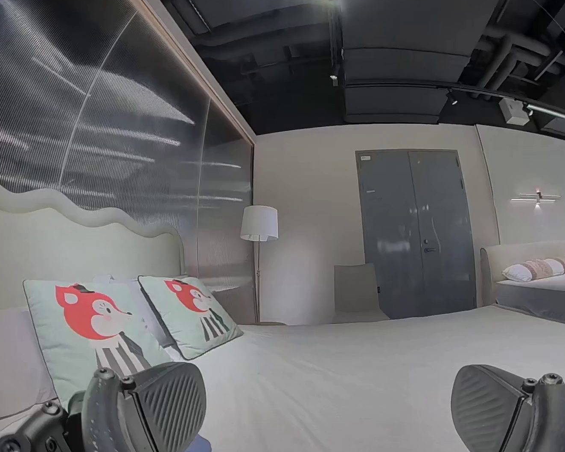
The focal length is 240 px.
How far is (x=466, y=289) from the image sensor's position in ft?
7.72

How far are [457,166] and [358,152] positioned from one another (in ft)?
4.60

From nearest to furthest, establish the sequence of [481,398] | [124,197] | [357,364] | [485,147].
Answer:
[481,398]
[357,364]
[124,197]
[485,147]

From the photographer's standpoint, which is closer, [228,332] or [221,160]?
[228,332]

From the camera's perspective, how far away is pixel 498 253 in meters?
2.12

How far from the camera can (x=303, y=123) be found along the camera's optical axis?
3296 mm

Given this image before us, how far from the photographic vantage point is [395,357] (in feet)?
2.09

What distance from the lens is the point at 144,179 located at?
139.9cm

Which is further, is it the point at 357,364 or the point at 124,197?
the point at 124,197

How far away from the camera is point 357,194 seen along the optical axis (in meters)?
2.91

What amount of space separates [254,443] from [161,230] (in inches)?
54.67

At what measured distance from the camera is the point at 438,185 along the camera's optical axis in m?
2.67

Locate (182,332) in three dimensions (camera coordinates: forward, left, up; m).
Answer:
(0.849, 0.407, -0.398)

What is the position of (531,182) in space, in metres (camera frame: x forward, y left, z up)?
(2.237, -3.613, 0.805)

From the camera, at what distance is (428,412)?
0.31 m

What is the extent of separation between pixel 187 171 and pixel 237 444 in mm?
1925

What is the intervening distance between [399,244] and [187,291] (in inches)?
96.92

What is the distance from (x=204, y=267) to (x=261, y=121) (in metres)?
2.45

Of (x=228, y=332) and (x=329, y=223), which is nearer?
(x=228, y=332)

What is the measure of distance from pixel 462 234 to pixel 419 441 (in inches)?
120.22

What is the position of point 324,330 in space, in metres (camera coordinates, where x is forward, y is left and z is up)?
(1.121, -0.196, -0.520)

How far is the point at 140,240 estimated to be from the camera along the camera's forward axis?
1239 millimetres

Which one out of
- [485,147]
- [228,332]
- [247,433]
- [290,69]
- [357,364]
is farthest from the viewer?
[290,69]
